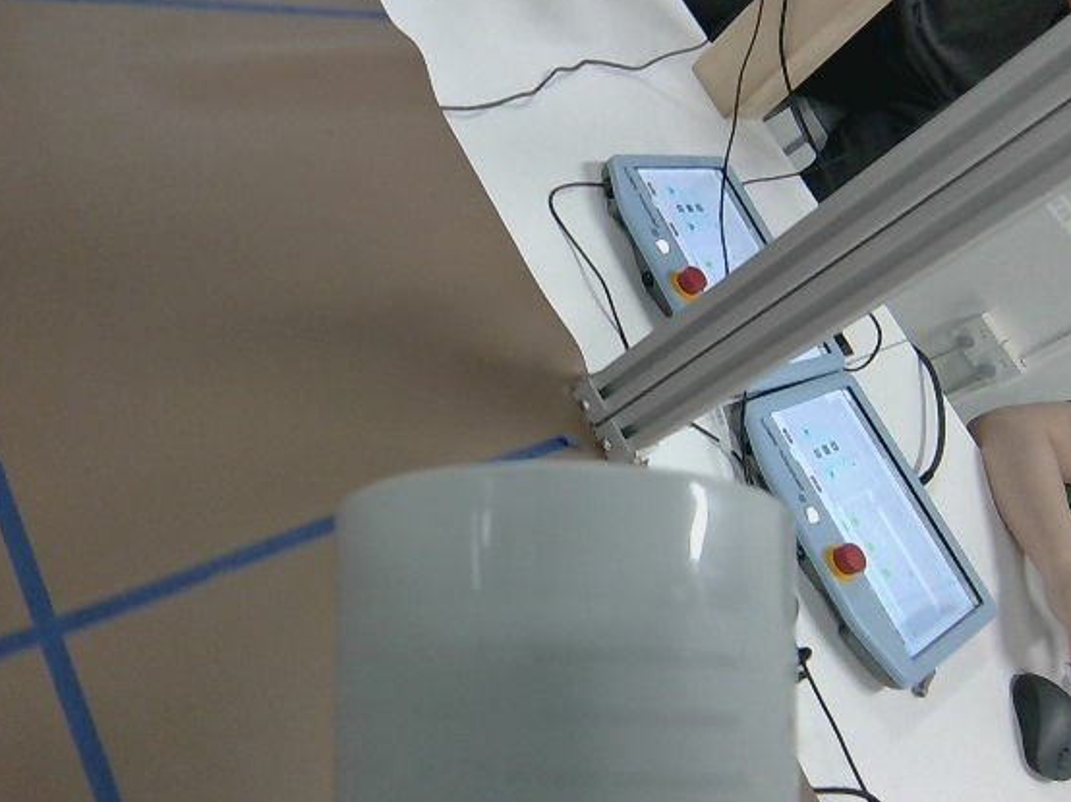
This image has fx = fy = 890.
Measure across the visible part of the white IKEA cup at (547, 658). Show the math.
Actual size ≈ 6.2 cm
Edge pixels: (339, 658), (793, 658)
Size in the image = 793 - 339 = 454 px
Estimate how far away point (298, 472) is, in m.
0.507
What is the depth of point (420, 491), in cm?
11.6
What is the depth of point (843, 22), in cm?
110.3
